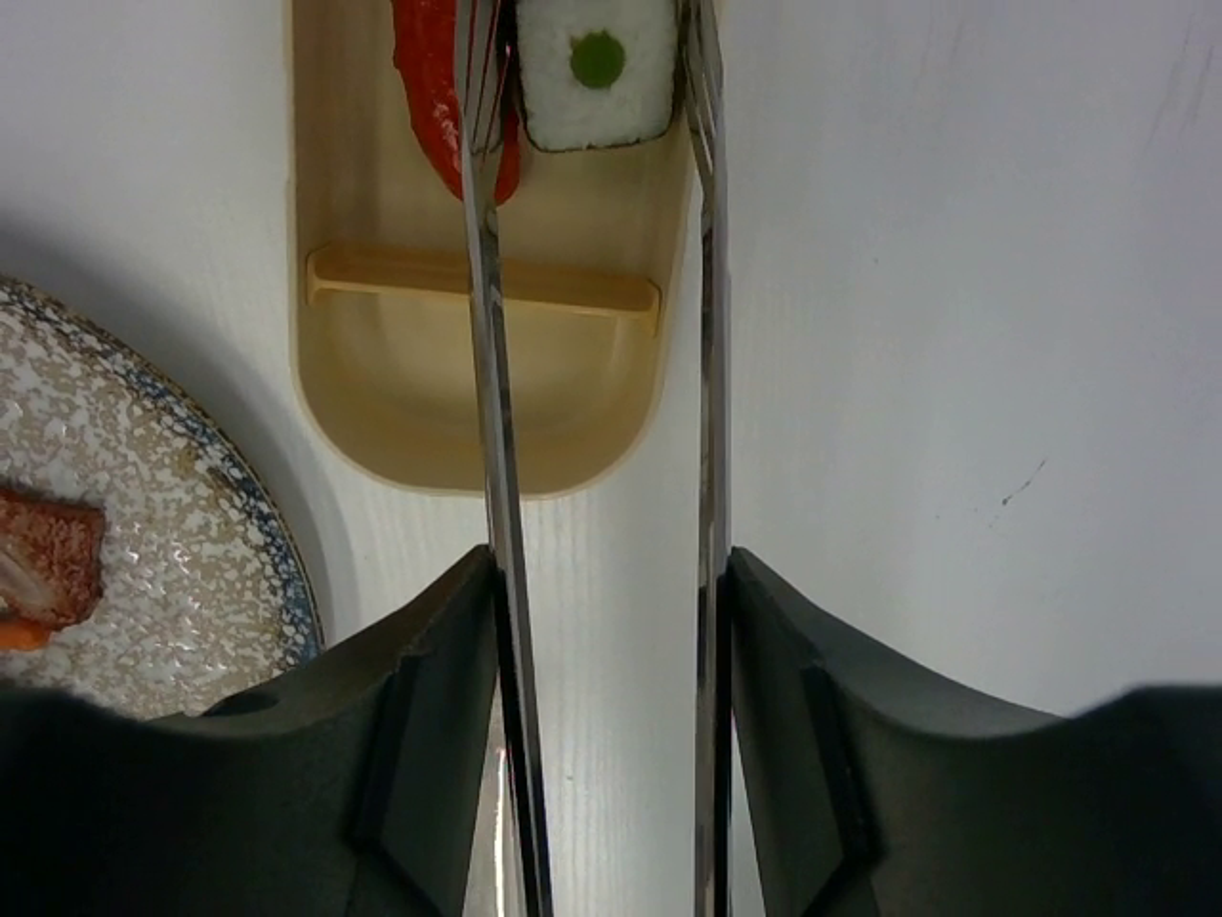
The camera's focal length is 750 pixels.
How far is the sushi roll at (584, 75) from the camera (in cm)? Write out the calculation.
Physical span ≈ 3.8 cm
Endpoints: (520, 75), (673, 75)
Span in the image = 673 - 520 = 153 px
Distance = focal length × physical span / span in the image = 750 × 3.8 / 153 = 18.6 cm
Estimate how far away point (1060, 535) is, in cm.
30.8
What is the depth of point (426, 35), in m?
0.182
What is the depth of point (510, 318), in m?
0.240
